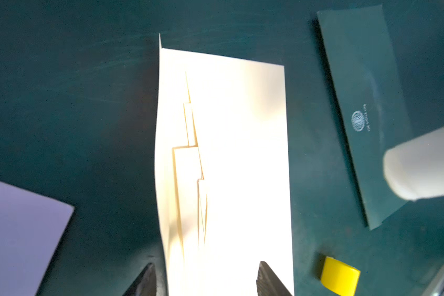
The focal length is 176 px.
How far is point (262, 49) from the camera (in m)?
0.159
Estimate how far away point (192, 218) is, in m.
0.138
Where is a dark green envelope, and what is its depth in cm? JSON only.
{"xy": [367, 102], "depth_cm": 19.5}
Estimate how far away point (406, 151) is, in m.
0.214
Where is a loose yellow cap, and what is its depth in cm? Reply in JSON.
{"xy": [339, 276], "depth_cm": 16.5}
